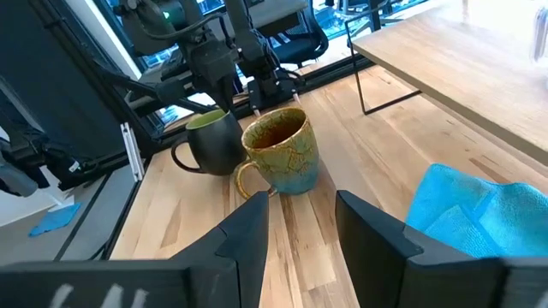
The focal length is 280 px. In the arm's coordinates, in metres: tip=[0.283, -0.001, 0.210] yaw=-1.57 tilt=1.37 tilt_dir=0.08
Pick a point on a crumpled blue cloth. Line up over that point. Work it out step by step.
Crumpled blue cloth: pixel (479, 215)
Going straight down, the gripper lands: below the image
Offset right in the image ~ 0.138 m
Offset up in the image ~ 0.124 m
Image right, in the arm's axes = (cos(yaw), sin(yaw)) = (cos(-1.57), sin(-1.57)) = (0.001, -1.000)
Image up, in the arm's axes = (-sin(yaw), cos(yaw)) = (1.000, 0.001)
Move = offset right * image right + offset up * image up = 0.138 * (0.001, -1.000) + 0.124 * (1.000, 0.001) = (0.124, -0.138) m
Goal = tip + move = (0.283, -0.001) + (0.124, -0.138) = (0.407, -0.139) m
Distance to move = sqrt(0.124**2 + (-0.138)**2) = 0.186 m
Lined up to begin with (within 0.02 m)? 0.186 >= 0.02, so no
